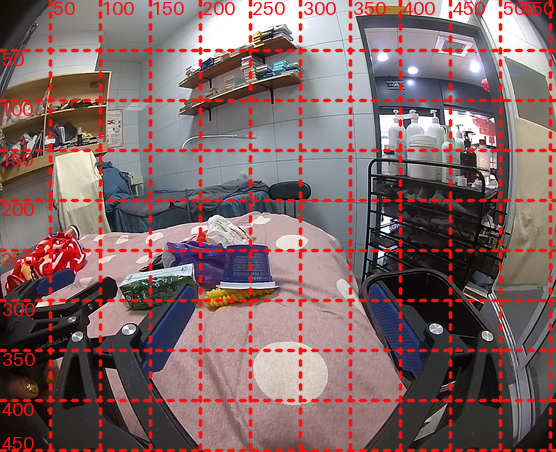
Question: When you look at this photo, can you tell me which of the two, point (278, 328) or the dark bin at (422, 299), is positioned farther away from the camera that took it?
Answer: The dark bin at (422, 299).

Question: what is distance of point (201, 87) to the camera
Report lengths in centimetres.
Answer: 169.5cm.

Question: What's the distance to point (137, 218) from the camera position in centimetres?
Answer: 147.6cm.

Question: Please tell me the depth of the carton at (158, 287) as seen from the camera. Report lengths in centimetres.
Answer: 25.1cm.

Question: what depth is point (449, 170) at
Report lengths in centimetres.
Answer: 53.3cm.

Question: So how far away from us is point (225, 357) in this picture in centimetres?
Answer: 16.8cm.

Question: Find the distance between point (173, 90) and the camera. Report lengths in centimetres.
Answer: 189.0cm.

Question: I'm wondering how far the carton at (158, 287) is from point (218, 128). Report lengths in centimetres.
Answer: 180.9cm.

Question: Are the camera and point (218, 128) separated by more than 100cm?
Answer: Yes.

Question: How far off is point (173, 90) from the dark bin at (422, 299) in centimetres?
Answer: 278.5cm.

